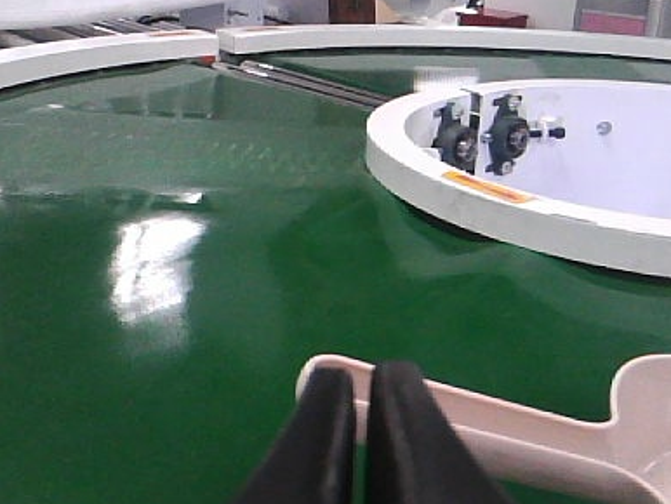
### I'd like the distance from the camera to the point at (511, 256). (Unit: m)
Around 0.65 metres.

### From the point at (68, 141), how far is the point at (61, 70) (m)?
It's about 0.33 metres.

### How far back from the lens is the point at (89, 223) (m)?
Estimated at 0.68 metres.

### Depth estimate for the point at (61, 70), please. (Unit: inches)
Roughly 46 inches.

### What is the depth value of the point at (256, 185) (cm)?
About 79 centimetres.

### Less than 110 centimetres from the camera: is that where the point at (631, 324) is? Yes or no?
yes

